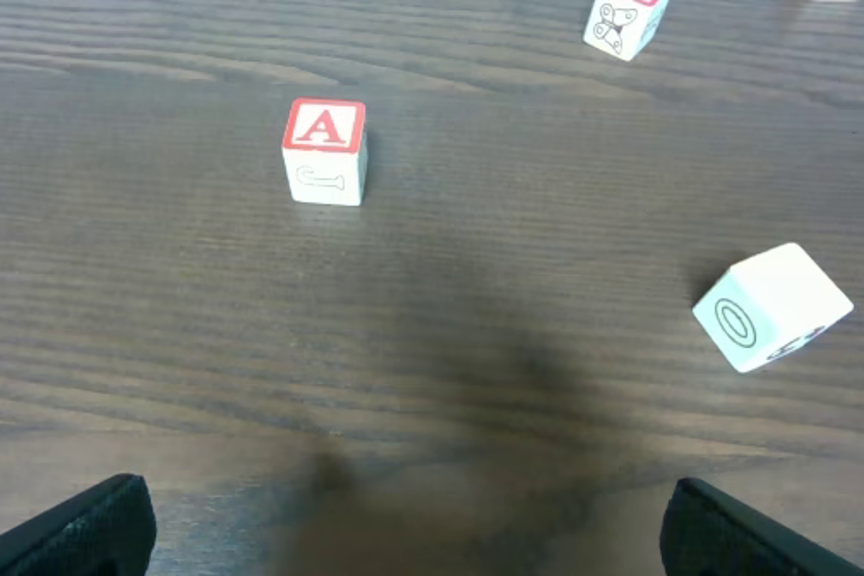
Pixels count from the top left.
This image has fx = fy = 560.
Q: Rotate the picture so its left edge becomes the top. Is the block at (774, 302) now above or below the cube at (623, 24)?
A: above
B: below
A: B
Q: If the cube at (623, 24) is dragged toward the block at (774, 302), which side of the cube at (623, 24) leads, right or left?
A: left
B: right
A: B
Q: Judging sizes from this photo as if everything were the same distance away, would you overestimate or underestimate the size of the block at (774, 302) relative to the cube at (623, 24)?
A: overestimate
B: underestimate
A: A
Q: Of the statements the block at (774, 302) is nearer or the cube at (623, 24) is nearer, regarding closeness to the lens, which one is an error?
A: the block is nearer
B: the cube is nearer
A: B
